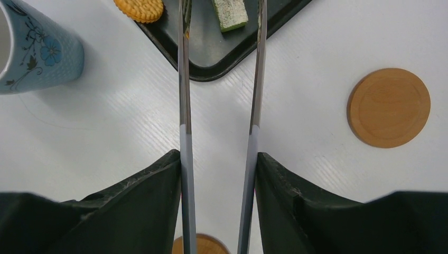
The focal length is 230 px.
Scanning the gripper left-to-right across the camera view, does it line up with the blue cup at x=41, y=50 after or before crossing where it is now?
before

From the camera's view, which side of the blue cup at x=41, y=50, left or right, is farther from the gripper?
left

